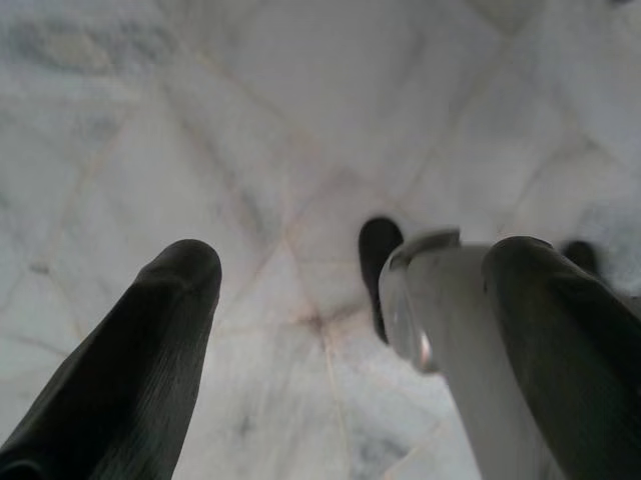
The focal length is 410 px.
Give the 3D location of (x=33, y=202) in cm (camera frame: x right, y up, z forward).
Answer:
(-43.6, 5.6, 60.8)

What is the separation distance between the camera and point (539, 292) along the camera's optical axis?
7.9 cm

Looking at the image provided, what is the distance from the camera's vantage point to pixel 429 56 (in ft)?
1.856

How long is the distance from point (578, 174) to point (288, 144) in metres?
0.416

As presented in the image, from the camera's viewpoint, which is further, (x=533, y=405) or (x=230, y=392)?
(x=230, y=392)

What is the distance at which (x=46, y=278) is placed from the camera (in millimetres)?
620

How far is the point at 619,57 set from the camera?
0.561 m

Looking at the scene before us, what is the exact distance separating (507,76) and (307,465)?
64.8cm

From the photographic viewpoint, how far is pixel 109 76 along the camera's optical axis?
584 millimetres

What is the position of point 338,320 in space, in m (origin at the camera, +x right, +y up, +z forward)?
(0.022, -0.121, 0.604)

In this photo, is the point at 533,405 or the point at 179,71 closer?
the point at 533,405

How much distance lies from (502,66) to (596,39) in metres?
0.134

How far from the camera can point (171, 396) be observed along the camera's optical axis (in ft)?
0.225

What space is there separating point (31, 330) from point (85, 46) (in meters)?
0.439

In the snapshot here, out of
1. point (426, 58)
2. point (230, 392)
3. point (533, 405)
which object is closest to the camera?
point (533, 405)

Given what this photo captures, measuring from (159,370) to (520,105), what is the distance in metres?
0.625

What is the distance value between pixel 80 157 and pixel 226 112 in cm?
23.0

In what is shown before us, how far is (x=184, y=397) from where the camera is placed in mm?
75

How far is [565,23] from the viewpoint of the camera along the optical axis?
0.560 m

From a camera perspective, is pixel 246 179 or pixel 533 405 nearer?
pixel 533 405

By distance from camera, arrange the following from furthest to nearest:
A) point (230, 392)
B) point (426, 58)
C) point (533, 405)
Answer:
point (230, 392) > point (426, 58) > point (533, 405)

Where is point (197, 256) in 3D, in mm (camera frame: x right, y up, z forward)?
(-28, -4, 92)

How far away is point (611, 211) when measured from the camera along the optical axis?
57.8 cm
